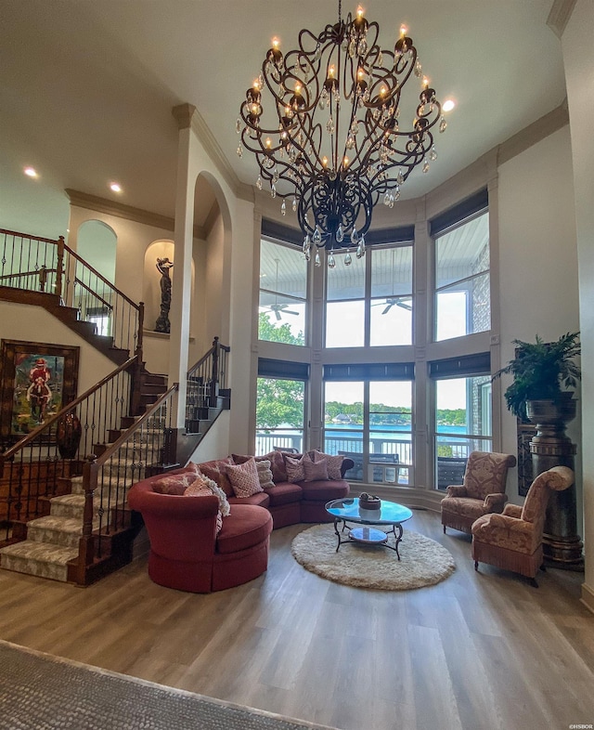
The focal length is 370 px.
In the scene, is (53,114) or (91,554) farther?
(53,114)

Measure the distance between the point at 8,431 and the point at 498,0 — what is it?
7.76m

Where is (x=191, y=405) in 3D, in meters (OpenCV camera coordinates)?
(-1.49, 0.57, 5.27)

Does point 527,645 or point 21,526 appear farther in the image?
point 21,526

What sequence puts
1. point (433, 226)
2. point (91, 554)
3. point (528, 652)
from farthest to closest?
point (433, 226) → point (91, 554) → point (528, 652)

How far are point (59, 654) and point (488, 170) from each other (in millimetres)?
7401

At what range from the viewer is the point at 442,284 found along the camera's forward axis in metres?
6.73

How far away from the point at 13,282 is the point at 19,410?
137 inches

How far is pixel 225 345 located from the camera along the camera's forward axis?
6.30 metres

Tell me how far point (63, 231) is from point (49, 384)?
526cm

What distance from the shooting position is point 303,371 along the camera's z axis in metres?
7.30

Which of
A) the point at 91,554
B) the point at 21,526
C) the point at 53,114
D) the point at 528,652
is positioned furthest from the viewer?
the point at 53,114

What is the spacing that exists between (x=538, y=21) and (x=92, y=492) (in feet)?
20.7

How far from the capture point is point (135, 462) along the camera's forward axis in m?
4.59

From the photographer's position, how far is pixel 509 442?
519 centimetres

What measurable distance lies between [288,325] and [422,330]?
99.4 inches

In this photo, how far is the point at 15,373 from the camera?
5492 mm

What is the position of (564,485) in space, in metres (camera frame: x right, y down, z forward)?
(2.54, 1.14, 3.54)

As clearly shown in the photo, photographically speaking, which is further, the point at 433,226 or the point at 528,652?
the point at 433,226

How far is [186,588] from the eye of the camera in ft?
10.8

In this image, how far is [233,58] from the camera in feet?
13.7

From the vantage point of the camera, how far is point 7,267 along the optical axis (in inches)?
383

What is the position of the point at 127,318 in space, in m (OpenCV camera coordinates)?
(-3.30, -0.91, 7.27)
